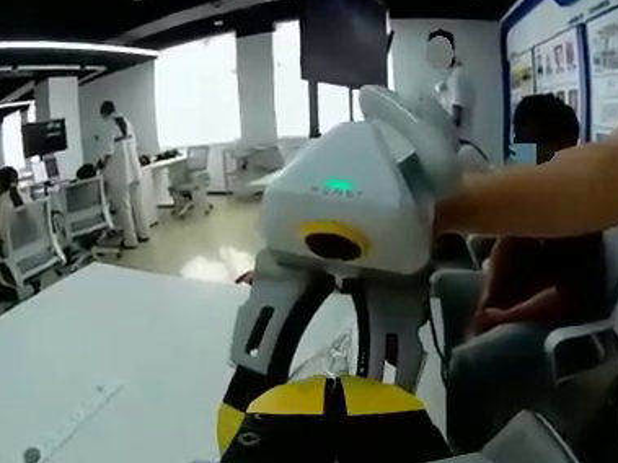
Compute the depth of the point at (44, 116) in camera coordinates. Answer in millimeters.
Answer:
4727 millimeters or so.
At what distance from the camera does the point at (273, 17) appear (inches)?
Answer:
Around 173.1 inches.
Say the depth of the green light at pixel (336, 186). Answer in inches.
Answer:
The depth is 4.9 inches.
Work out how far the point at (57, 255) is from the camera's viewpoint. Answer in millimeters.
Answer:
About 2193 millimeters from the camera.
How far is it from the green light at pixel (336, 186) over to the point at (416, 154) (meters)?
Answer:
approx 0.038 meters
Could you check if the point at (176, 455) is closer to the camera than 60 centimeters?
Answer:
Yep
